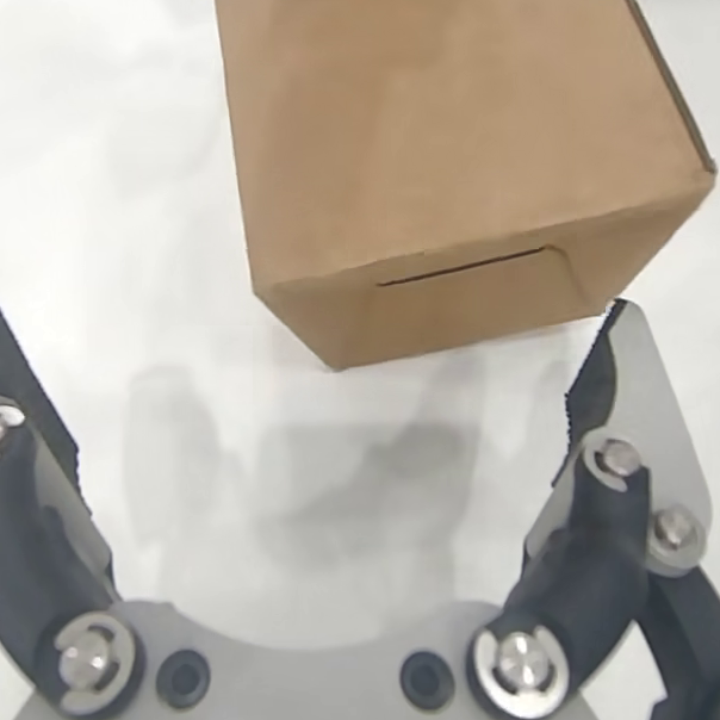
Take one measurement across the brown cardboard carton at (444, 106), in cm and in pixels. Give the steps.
Actual size: about 8.7 cm
Edge pixels: (235, 154), (660, 58)
Apparent size = sqrt((660 - 235)^2 + (154 - 58)^2) = 436 px
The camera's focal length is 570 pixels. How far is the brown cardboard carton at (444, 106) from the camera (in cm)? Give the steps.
Distance from the camera = focal length * actual size / apparent size = 570 * 8.7 / 436 = 11.4 cm
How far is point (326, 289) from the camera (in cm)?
11.2
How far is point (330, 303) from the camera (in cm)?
11.8
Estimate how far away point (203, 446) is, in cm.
17.0
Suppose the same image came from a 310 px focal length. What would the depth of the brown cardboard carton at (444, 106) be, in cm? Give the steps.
Distance from the camera = focal length * actual size / apparent size = 310 * 8.7 / 436 = 6.2 cm
